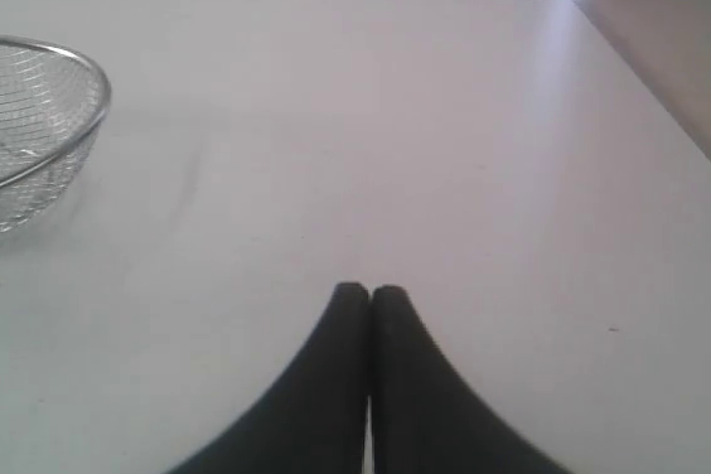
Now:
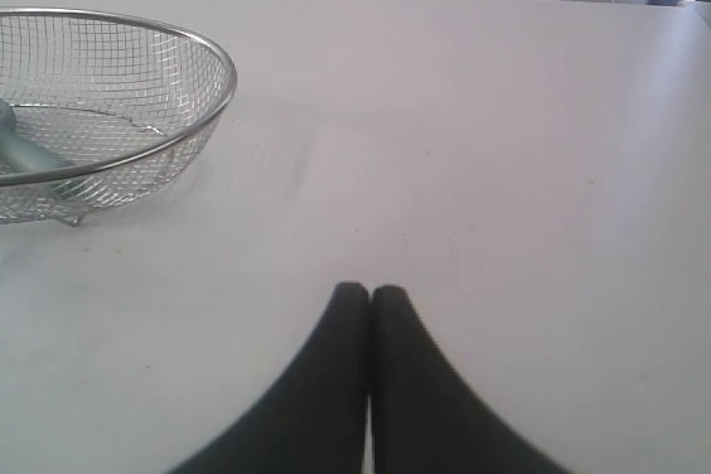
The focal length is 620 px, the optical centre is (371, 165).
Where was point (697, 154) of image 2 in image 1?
[576, 131]
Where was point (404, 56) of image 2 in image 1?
[295, 56]
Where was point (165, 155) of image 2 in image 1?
[40, 178]
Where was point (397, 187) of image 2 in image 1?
[294, 189]
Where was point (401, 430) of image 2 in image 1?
on the gripper
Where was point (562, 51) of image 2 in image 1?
[449, 41]
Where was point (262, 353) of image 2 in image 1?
[159, 376]
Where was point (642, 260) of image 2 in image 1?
[531, 236]
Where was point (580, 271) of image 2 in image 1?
[475, 253]
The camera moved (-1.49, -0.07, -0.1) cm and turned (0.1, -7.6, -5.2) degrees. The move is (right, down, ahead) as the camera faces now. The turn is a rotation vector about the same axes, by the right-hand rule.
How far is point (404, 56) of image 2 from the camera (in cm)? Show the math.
Same point in image 1: (295, 56)
Lens distortion: small
Corrected for the turn = (295, 56) rotated by (-0.1, 7.6, 5.2) degrees = (388, 55)
Parallax in x = 388 - 404 = -16 px
Pixels from centre = 388 - 371 = 17 px
Depth = (focal length × move right - pixels from centre × move ahead) / parallax = (620 × (-1.49) - 17 × (-0.1)) / (-16) = (-923.8 - (-1.7)) / (-16) = -922.1 / (-16) = 57.6 cm
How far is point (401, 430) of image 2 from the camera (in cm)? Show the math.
Same point in image 1: it moves with the camera, so can't triangulate
Depth by eye ≈ 7.1 cm
